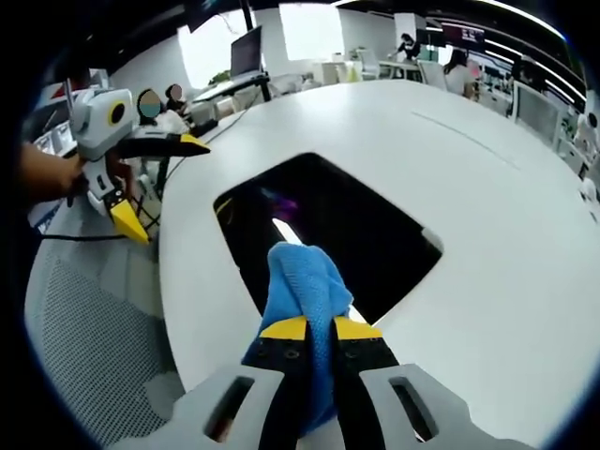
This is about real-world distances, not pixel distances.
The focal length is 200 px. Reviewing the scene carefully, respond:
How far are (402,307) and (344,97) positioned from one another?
59.2 centimetres

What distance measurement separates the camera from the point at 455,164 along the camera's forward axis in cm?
23.1

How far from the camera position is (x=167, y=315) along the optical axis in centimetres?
14.7

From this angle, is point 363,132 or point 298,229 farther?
point 363,132

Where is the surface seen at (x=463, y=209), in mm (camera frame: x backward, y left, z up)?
(-178, -173, 23)

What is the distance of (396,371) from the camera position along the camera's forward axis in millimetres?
53

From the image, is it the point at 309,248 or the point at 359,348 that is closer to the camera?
the point at 359,348

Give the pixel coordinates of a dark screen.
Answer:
(465,36)

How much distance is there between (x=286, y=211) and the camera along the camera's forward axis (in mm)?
207

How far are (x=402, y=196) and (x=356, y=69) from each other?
3926 mm

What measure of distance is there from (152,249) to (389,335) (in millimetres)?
297

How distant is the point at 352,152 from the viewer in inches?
10.75

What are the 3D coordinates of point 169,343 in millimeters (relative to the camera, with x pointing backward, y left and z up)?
(-128, 135, -108)

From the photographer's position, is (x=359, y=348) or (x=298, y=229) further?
(x=298, y=229)

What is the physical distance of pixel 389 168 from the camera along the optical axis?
0.239 meters

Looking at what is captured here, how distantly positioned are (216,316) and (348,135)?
1.073ft

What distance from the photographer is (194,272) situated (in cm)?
17.7

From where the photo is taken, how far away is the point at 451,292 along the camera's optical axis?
0.418 ft

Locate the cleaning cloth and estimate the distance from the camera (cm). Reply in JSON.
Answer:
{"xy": [305, 281], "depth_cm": 11.4}
